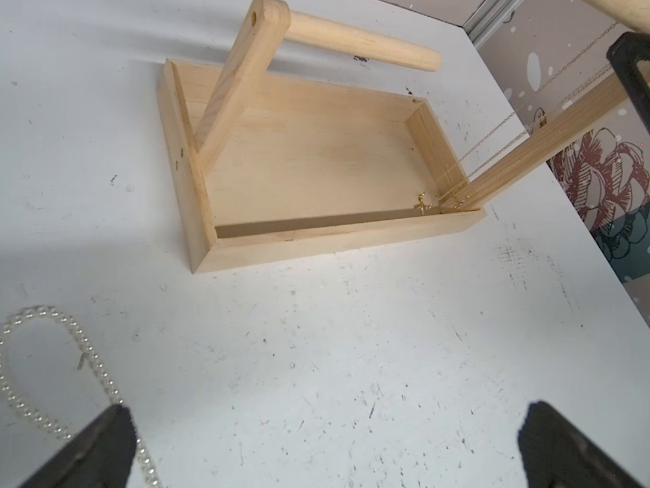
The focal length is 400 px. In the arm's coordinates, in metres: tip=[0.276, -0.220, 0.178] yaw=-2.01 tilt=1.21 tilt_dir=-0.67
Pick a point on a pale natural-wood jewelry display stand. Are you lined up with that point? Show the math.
Pale natural-wood jewelry display stand: at (302, 162)
Where the gripper would land if lowered straight down: (161, 486)
Offset right in the image ≈ 0.068 m
Offset up in the image ≈ 0.234 m
Image right, in the arm's axes = (cos(yaw), sin(yaw)) = (cos(-2.01), sin(-2.01)) = (-0.425, -0.905)
Image up, in the arm's axes = (-sin(yaw), cos(yaw)) = (0.905, -0.425)
Move = offset right × image right + offset up × image up = 0.068 × (-0.425, -0.905) + 0.234 × (0.905, -0.425) = (0.183, -0.161) m
Goal = tip + move = (0.276, -0.220) + (0.183, -0.161) = (0.459, -0.381) m
Length of the move = √(0.183² + (-0.161)²) = 0.244 m
Lined up (within 0.02 m)? 0.244 ≥ 0.02, so no
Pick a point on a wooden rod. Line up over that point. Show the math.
Wooden rod: at (322, 33)
Where the gripper would land if lowered straight down: (161, 486)
Offset right in the image ≈ 0.007 m
Offset up in the image ≈ 0.183 m
Image right, in the arm's axes = (cos(yaw), sin(yaw)) = (cos(-2.01), sin(-2.01)) = (-0.425, -0.905)
Image up, in the arm's axes = (-sin(yaw), cos(yaw)) = (0.905, -0.425)
Move = offset right × image right + offset up × image up = 0.007 × (-0.425, -0.905) + 0.183 × (0.905, -0.425) = (0.163, -0.084) m
Goal = tip + move = (0.276, -0.220) + (0.163, -0.084) = (0.439, -0.304) m
Length of the move = √(0.163² + (-0.084)²) = 0.183 m
Lined up already (within 0.02 m)? 0.183 ≥ 0.02, so no
